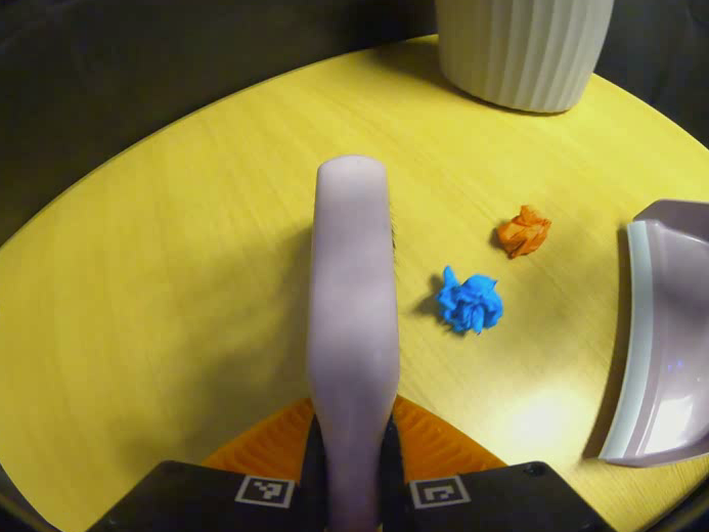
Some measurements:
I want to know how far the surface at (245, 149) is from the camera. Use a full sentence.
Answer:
Along the camera's viewing axis, the surface at (245, 149) is 29.5 centimetres out.
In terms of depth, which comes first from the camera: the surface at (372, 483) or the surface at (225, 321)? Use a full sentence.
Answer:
Of the surface at (372, 483) and the surface at (225, 321), the lower depth value goes to the surface at (372, 483).
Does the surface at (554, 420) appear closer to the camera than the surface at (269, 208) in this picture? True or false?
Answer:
true
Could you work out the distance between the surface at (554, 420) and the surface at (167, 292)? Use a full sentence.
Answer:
The direct distance between the surface at (554, 420) and the surface at (167, 292) works out to 28.8 centimetres.
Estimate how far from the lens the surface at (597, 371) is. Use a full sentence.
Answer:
In camera coordinates, the surface at (597, 371) has a depth of 16.2 centimetres.
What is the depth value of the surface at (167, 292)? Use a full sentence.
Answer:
The distance between the camera and the surface at (167, 292) comes out to 22.2 centimetres.
